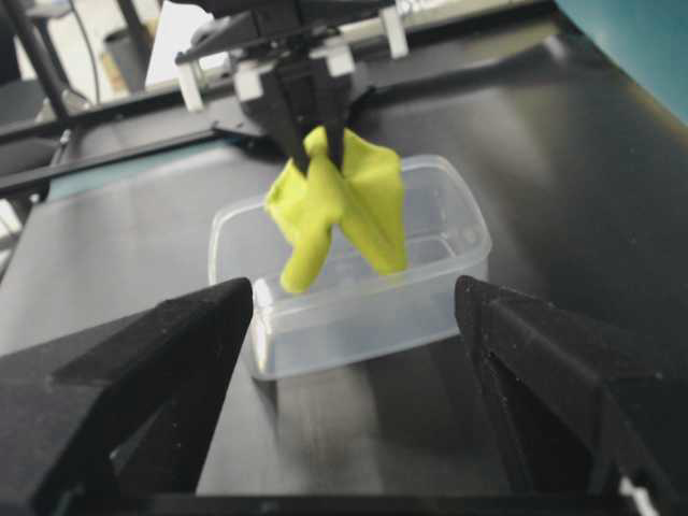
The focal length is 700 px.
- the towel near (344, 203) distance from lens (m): 0.422
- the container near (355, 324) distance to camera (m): 0.490
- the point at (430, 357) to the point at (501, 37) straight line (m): 0.541
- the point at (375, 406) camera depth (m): 0.483
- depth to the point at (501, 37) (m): 0.886
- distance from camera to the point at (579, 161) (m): 0.661
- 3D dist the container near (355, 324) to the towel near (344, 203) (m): 0.104
